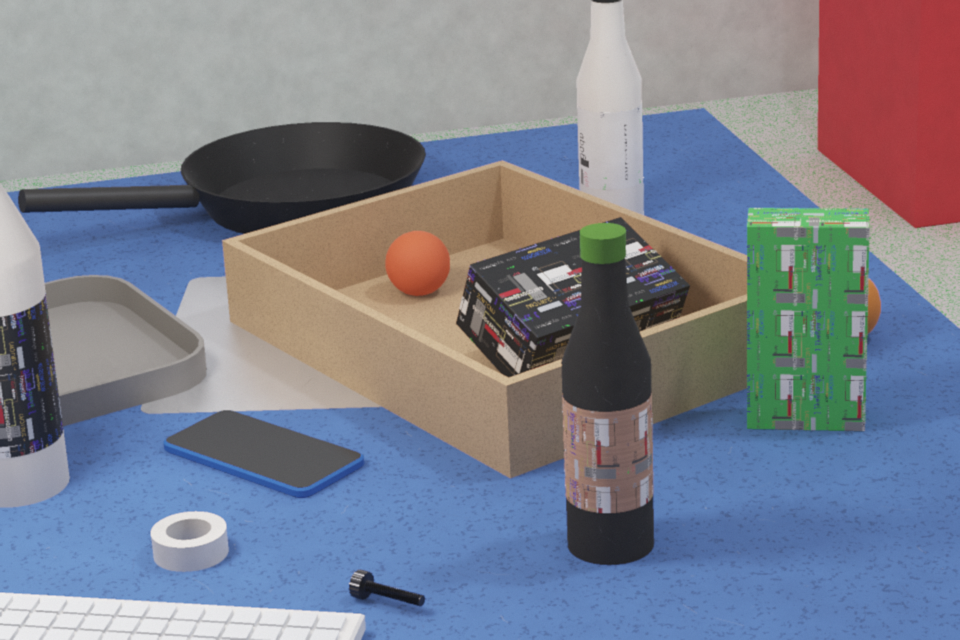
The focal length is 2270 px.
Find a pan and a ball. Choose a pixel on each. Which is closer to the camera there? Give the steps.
Pan: at (264, 176), depth ≈ 230.6 cm
Ball: at (417, 263), depth ≈ 196.0 cm
Compare the depths: 196.0 < 230.6
Closer: ball
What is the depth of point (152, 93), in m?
5.098
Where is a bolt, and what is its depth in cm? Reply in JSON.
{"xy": [368, 586], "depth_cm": 150.7}
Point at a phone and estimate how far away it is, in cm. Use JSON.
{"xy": [264, 453], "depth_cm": 170.6}
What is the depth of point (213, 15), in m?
5.062
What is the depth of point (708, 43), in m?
5.349
